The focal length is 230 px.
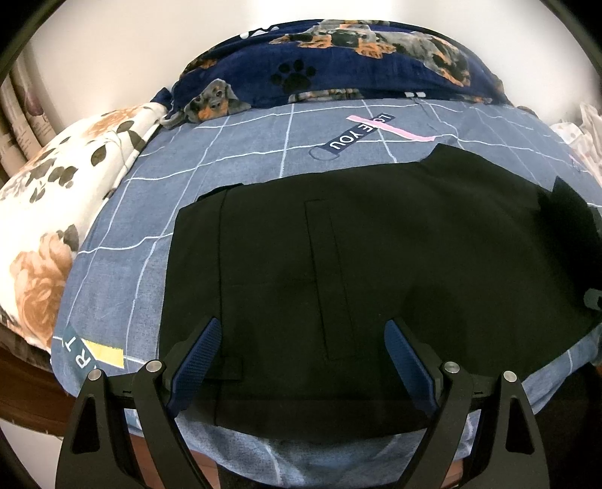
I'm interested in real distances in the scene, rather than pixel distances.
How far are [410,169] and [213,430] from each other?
261mm

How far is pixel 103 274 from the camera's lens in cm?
19.2

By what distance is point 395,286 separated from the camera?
13.5cm

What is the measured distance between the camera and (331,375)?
113mm

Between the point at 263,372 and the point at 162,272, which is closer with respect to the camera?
the point at 263,372

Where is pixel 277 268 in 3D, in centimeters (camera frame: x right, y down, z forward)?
(-1.6, 0.9, 14.7)

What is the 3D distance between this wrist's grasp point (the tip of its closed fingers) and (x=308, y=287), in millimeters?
18

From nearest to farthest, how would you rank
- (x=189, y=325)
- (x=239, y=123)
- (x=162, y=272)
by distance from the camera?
(x=189, y=325)
(x=162, y=272)
(x=239, y=123)

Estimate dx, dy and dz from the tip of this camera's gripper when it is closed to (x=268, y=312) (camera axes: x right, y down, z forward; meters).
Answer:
(-0.020, 0.000, 0.004)

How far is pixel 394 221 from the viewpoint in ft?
0.516

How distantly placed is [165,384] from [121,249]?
22.8cm

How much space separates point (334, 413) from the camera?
10.3 centimetres

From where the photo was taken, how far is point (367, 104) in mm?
325

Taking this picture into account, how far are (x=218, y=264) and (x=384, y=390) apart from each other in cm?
13.1

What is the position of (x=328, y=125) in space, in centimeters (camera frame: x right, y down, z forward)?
(3.8, -18.3, 29.0)

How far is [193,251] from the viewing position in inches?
6.17

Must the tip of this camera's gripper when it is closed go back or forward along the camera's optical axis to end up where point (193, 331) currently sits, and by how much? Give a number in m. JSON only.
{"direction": "back", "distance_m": 0.036}

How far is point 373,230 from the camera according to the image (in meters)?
0.155

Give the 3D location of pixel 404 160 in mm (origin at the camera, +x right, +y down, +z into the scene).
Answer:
(115, -106, 227)

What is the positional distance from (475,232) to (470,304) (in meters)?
0.062

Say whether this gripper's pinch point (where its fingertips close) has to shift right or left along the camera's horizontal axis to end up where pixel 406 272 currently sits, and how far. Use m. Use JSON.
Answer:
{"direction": "right", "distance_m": 0.068}

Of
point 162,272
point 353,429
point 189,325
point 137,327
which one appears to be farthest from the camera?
point 162,272

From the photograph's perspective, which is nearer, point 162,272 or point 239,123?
point 162,272

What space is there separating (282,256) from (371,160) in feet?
0.533

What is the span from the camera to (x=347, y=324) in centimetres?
12.7

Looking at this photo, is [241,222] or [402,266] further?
[241,222]

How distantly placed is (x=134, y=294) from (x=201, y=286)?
9.2cm
